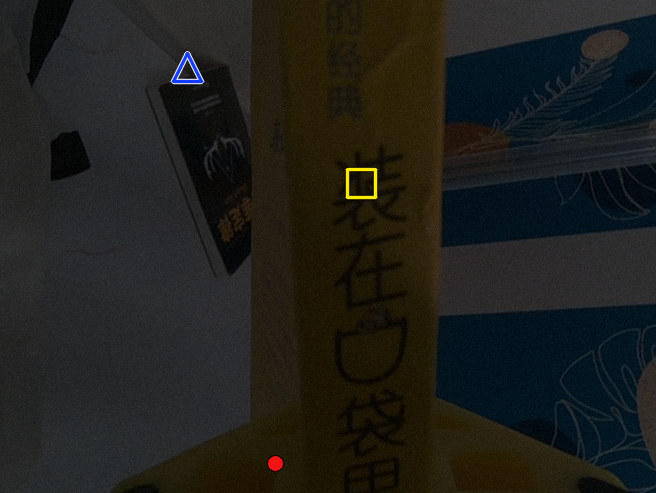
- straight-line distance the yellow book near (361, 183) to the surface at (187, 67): 57.1 centimeters
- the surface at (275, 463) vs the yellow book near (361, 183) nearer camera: the yellow book near (361, 183)
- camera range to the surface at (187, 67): 56.2 centimeters
